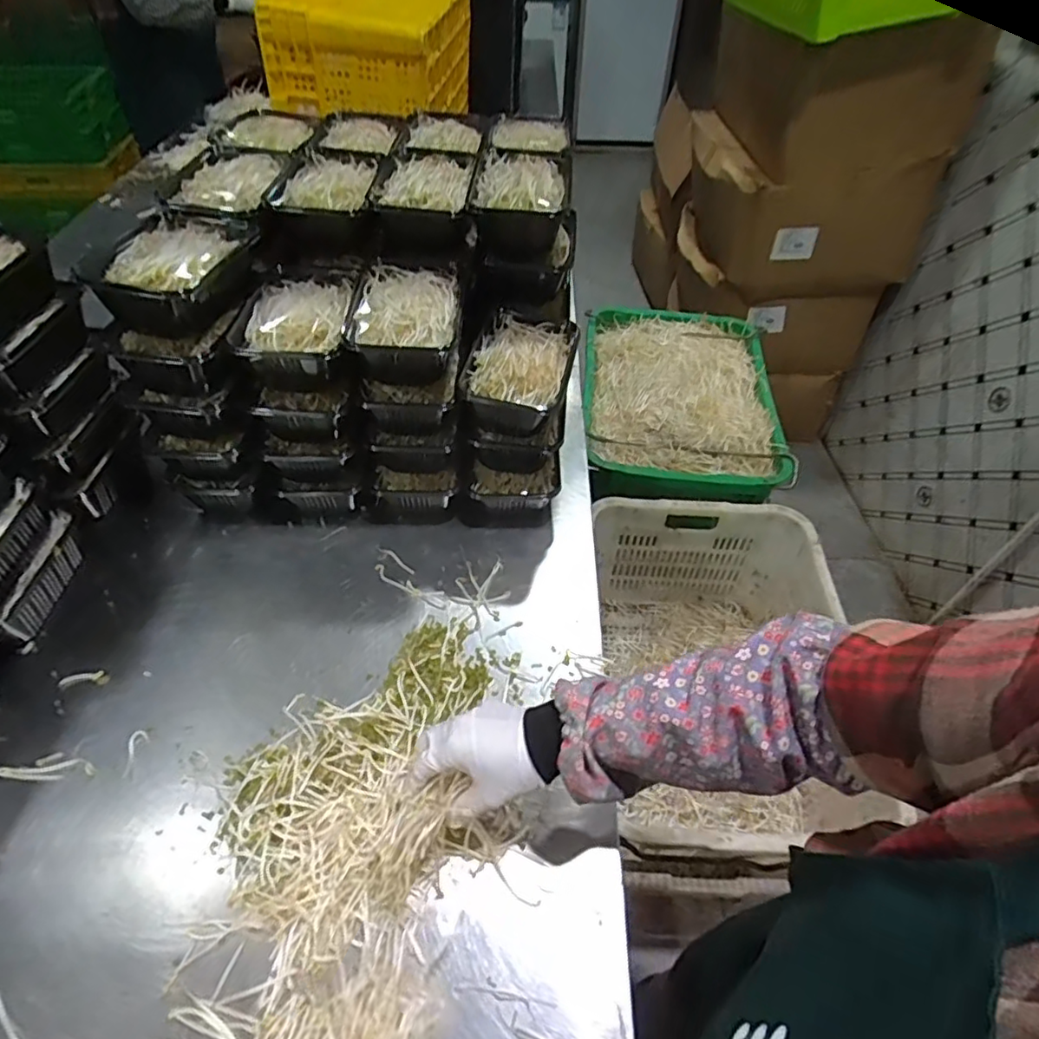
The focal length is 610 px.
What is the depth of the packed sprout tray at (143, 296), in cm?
65.8
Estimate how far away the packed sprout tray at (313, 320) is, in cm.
69.0
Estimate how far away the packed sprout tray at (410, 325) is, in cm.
69.7
